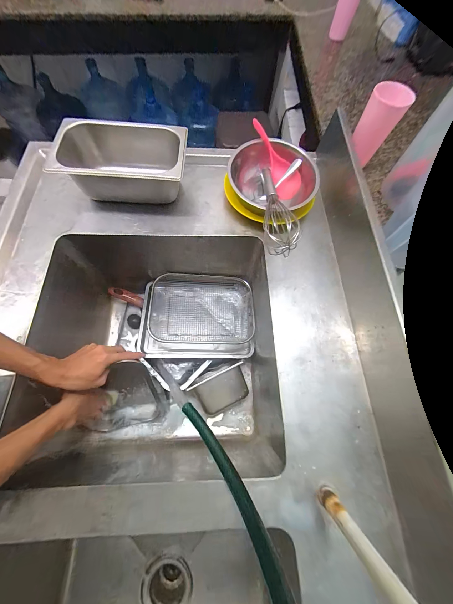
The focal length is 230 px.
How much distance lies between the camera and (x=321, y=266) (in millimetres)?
502

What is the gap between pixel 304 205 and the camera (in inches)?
19.27

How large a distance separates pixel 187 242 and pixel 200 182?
0.556ft

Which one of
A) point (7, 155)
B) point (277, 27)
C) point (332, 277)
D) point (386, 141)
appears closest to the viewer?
point (332, 277)

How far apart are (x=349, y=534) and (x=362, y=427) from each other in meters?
0.159

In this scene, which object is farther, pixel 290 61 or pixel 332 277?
pixel 290 61

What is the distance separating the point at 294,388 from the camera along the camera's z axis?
0.406m

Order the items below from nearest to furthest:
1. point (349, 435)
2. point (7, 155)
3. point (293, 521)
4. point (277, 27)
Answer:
point (293, 521) < point (349, 435) < point (277, 27) < point (7, 155)

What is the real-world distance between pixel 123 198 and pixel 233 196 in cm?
26.6

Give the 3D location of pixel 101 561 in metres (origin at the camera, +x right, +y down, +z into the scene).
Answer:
(-0.299, 0.621, 0.541)

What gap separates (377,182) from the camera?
0.571m

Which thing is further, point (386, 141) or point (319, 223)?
point (386, 141)

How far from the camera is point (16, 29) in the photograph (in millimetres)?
864

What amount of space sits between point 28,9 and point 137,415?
1538 millimetres

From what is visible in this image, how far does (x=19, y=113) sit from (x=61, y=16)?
824 millimetres

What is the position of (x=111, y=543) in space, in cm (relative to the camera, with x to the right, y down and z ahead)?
(-27.9, 58.8, 54.8)

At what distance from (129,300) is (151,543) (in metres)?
0.627

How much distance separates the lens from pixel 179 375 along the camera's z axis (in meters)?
0.631

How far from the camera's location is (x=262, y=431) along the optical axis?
1.974ft

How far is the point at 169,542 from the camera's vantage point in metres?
0.550

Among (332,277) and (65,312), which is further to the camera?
(65,312)

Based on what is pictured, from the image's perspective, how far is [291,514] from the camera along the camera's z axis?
33.5cm

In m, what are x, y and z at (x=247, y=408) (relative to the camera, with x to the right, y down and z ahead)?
(0.060, 0.312, 0.661)
